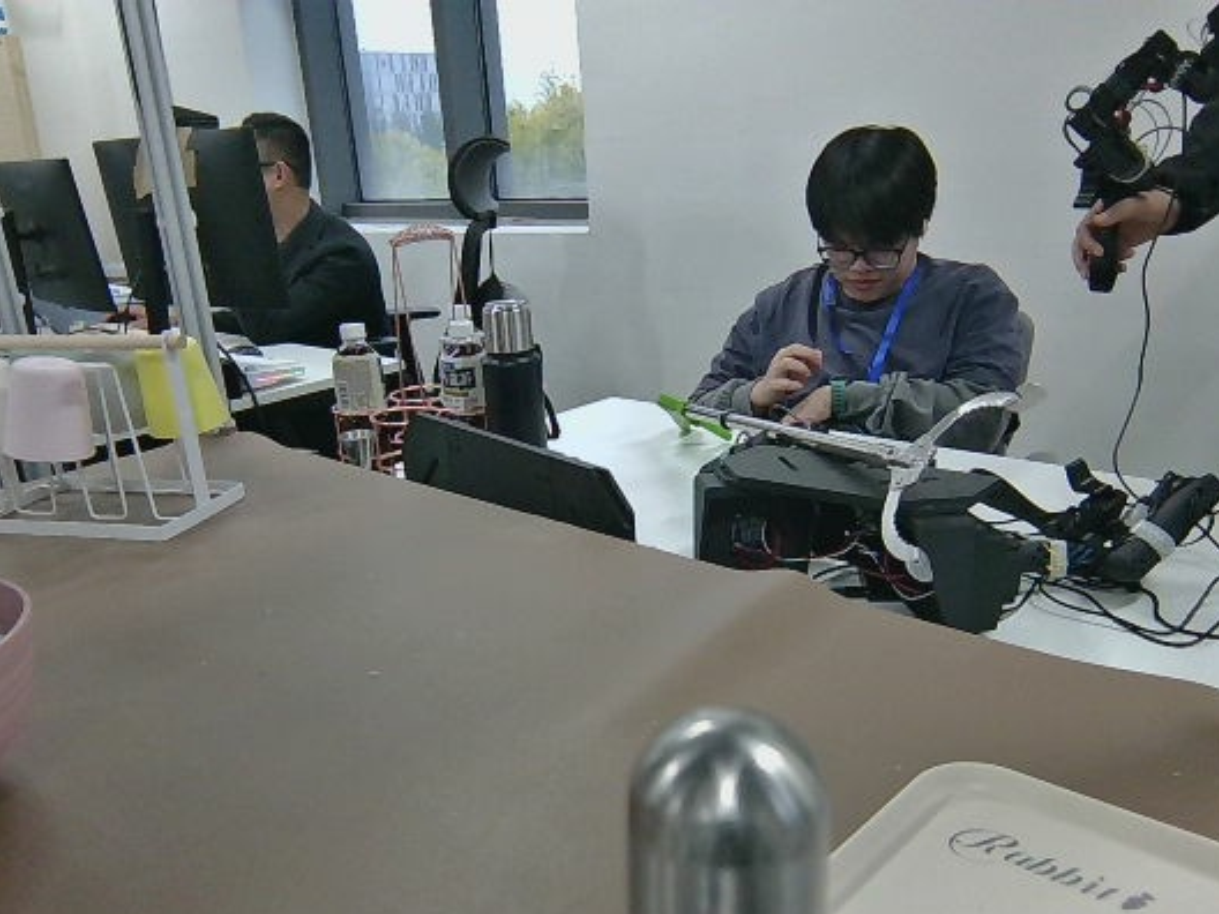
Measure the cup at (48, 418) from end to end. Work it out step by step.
True size ≈ 9.2 cm
Opposite edges: (48, 356), (48, 460)
Size in the image = 460 − 356 = 104 px
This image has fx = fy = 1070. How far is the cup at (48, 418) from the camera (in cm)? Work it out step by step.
Depth = focal length × true size / size in the image = 1070 × 9.2 / 104 = 94.7 cm
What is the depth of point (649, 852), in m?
0.10
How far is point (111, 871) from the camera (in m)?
0.52
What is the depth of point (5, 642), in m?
0.55
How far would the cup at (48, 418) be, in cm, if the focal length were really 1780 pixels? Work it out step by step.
Depth = focal length × true size / size in the image = 1780 × 9.2 / 104 = 157.5 cm
